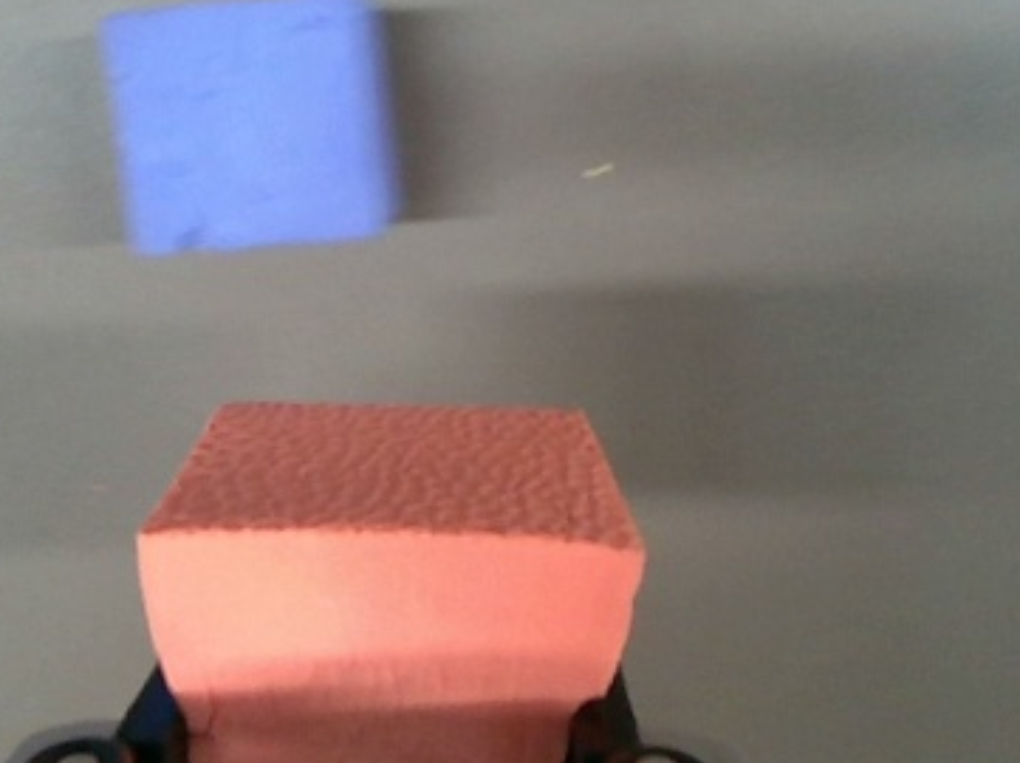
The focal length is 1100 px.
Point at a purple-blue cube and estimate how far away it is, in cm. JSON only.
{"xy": [252, 122], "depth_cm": 26.2}
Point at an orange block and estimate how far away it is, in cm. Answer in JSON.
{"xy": [391, 546], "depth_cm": 13.2}
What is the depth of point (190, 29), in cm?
25.7
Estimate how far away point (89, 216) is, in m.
0.325
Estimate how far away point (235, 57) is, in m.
0.258
